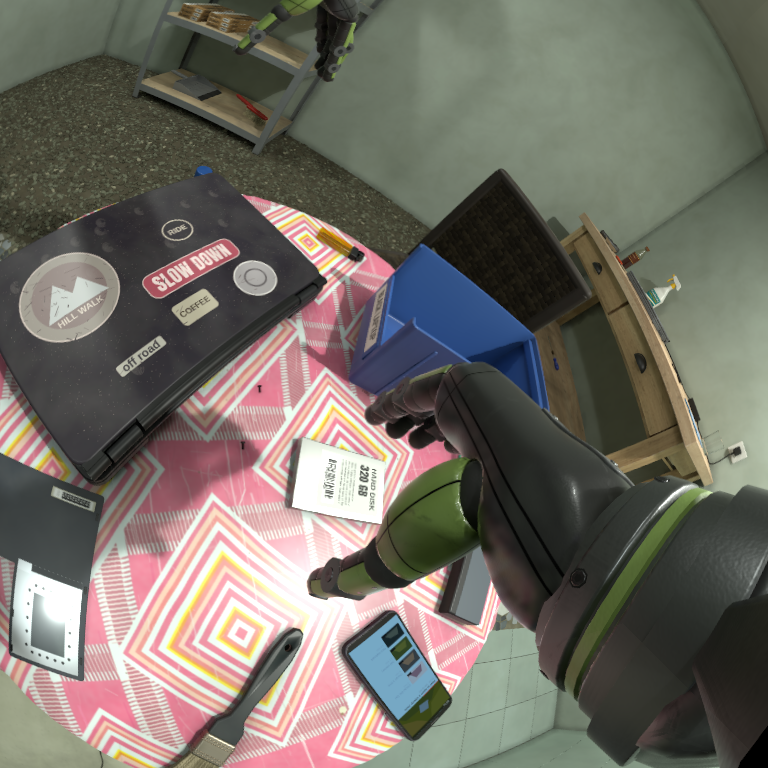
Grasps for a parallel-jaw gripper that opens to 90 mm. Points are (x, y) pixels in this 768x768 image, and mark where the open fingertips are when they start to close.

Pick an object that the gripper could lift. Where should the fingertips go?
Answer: [[337, 245], [371, 267]]

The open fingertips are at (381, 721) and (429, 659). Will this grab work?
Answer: Yes

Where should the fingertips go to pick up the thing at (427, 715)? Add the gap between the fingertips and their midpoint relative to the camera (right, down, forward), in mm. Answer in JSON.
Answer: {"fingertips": [[369, 707], [427, 654]], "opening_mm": 90, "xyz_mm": [16, 303, 273]}

